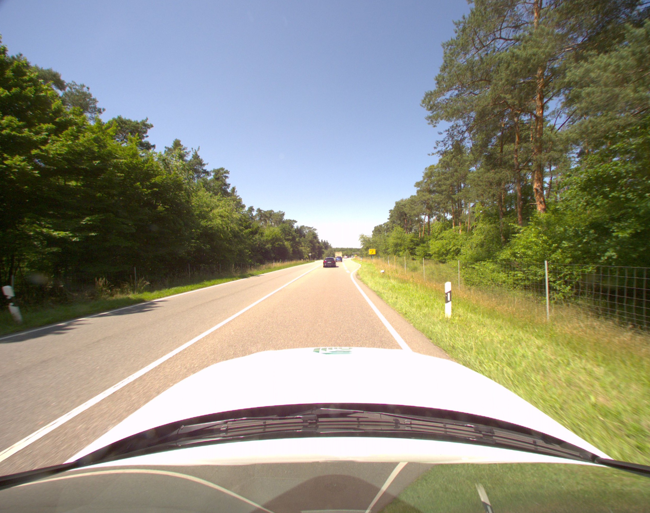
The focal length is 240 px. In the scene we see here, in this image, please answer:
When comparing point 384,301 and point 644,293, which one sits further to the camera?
point 644,293

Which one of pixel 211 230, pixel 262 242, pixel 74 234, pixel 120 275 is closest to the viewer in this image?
pixel 74 234

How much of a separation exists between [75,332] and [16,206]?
12100 mm

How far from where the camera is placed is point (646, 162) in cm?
663

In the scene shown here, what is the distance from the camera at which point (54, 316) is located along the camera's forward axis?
6224mm

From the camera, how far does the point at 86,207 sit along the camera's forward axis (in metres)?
11.7

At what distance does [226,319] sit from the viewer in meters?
6.03

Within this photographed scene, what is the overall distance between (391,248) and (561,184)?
218 feet

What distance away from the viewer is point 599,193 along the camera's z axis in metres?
6.95

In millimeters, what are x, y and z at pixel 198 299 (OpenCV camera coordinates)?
(-4881, 1632, 9038)

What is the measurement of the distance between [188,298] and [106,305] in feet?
7.76

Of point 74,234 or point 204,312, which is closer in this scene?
point 204,312

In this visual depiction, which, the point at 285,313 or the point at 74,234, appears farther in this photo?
the point at 74,234

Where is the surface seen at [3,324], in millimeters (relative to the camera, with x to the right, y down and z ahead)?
(-7215, 1505, 5381)

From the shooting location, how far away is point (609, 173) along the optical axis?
656cm

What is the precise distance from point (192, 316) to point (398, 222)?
245ft

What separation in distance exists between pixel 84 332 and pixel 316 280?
11.5 m

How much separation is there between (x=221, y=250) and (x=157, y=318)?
21910mm

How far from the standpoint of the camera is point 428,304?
23.2 feet

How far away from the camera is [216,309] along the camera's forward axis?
7344 mm

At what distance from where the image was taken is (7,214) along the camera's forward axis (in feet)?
36.6

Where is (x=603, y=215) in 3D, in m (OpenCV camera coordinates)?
(7.41, -1.07, 6.58)

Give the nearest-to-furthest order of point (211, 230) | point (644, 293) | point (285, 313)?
point (285, 313) < point (644, 293) < point (211, 230)
